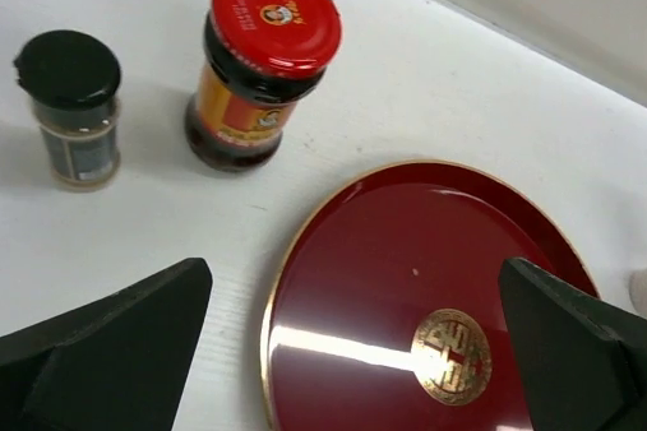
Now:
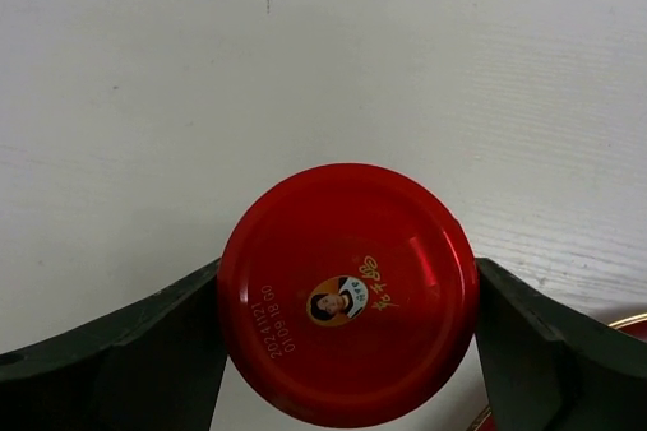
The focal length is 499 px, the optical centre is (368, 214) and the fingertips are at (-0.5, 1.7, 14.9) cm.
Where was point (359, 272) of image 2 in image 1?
[287, 6]
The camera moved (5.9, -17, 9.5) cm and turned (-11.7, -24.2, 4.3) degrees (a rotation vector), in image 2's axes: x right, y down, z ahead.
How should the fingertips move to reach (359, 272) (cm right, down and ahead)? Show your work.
Match in image 1: (287, 6)
Lens distortion: small
Corrected for the turn = (287, 6) rotated by (11.7, 24.2, -4.3) degrees = (483, -133)
Shift in y = -133 - 272 = -405 px
Pixels from centre = -133 - 214 = -347 px
Depth = (focal length * move down - pixels from centre * move ahead) / shift = (499 * (-17) - (-347) * 9.5) / (-405) = (-8483 - (-3296.5)) / (-405) = -5186.5 / (-405) = 12.8 cm
Right of the camera = (x - centre x) * depth / focal length = (359 - 368) * 12.8 / 499 = -0.2 cm
Down from the camera = (y - centre y) * depth / focal length = (272 - 214) * 12.8 / 499 = 1.5 cm
Offset = (right, down, depth) - fingertips = (-0.2, 1.5, 12.8) - (-0.5, 1.7, 14.9) = (0.3, -0.2, -2.1) cm
Between the fingers? maybe
